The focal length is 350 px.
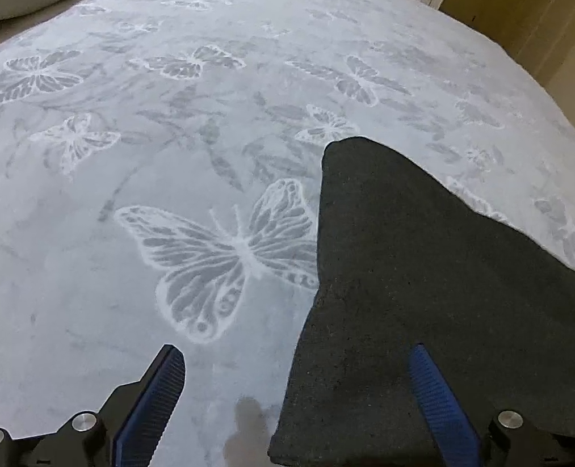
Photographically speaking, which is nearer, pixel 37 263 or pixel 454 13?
pixel 37 263

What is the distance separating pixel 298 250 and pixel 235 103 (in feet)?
0.54

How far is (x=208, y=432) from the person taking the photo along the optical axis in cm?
14.1

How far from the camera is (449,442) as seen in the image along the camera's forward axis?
71 millimetres

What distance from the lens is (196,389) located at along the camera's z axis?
152 mm

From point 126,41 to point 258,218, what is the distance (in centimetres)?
32.2

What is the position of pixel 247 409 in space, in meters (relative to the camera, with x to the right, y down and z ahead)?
(-0.020, 0.084, 0.153)

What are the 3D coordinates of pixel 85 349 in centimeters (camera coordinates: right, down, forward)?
(-10.1, 5.5, 14.7)

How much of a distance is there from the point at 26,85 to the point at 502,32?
4.27 meters

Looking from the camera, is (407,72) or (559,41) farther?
(559,41)

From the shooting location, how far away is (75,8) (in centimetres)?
42.0

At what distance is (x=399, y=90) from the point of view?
0.43 metres

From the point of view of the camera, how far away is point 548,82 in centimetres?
216.2

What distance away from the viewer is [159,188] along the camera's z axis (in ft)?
0.73

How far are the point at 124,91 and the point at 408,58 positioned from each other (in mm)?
488

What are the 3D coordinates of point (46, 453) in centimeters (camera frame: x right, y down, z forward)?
(-5.9, 5.1, 5.7)

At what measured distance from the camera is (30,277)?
15.9cm

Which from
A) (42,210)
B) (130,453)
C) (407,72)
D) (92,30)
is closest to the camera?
(130,453)

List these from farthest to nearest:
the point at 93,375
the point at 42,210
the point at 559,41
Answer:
the point at 559,41 → the point at 42,210 → the point at 93,375

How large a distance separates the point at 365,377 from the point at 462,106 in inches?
19.07

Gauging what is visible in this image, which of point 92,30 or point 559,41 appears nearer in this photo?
point 92,30

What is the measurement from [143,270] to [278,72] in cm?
28.5

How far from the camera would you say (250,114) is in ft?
0.98
